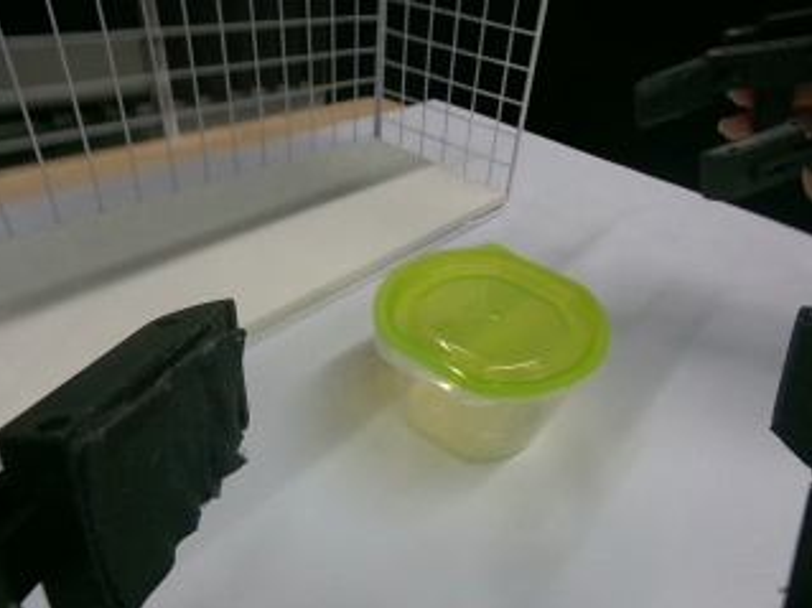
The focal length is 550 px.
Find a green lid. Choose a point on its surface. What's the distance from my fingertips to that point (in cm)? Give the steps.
Where the fingertips would meet: at (505, 342), depth ≈ 11.4 cm
Green lid: at (492, 324), depth ≈ 26.3 cm
Ahead = object depth - fingertip depth = 26.3 - 11.4 = 14.9 cm
Right of the fingertips ≈ 0.7 cm
Down from the fingertips ≈ 0.1 cm
Distance = √(ahead² + right² + down²) = √(14.9² + 0.7² + 0.1²) = 14.9 cm
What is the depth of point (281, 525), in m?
0.22
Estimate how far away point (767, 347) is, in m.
0.37
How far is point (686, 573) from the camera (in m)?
0.23
